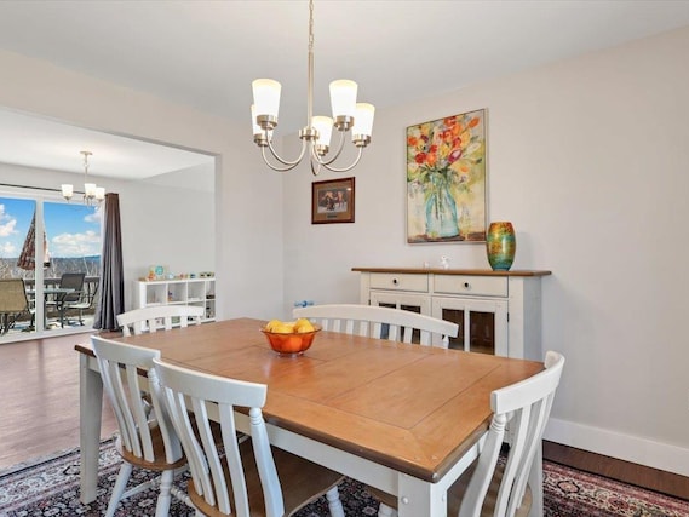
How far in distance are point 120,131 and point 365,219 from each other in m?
1.92

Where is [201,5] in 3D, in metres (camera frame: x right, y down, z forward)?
(-0.68, -1.20, 1.92)

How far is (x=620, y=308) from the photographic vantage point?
89.5 inches

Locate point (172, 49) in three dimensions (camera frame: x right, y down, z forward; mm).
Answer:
(-988, -1203, 2323)

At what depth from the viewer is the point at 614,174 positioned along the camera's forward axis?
7.50 ft

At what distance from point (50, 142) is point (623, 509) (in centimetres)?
554

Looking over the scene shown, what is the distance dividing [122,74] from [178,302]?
4.35m

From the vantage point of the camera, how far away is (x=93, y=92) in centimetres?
272

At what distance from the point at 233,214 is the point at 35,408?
2070 millimetres

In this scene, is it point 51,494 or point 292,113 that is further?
point 292,113

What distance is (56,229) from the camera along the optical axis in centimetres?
595

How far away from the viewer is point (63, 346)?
203 inches

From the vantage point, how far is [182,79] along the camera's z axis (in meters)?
2.73

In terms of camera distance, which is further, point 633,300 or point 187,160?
point 187,160

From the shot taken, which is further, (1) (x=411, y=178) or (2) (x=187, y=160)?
(2) (x=187, y=160)

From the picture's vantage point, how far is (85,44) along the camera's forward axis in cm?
227

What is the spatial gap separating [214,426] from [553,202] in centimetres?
226

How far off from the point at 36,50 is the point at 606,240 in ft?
11.4

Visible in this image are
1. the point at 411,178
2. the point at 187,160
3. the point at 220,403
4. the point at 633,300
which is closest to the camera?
the point at 220,403

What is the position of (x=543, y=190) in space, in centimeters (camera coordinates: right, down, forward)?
(125, -43, 253)

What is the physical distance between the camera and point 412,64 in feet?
8.22

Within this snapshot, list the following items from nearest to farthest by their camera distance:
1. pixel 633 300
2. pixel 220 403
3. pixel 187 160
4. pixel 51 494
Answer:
pixel 220 403, pixel 51 494, pixel 633 300, pixel 187 160

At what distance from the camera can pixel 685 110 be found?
2.10 metres
